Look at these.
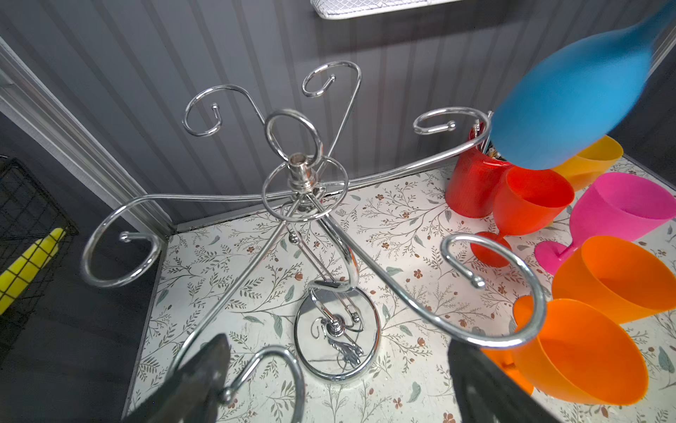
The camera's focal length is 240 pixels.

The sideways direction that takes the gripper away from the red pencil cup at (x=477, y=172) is left.
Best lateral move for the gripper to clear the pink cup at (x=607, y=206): left.
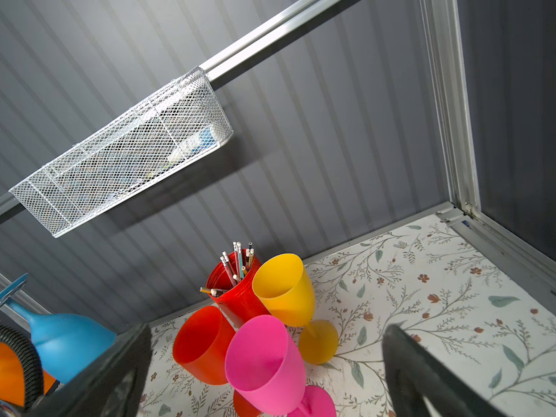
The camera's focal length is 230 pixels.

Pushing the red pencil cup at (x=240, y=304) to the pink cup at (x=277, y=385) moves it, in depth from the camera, closer
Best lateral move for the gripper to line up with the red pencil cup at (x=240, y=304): left.
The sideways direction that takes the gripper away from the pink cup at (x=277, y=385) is left.
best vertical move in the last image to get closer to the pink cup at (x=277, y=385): down
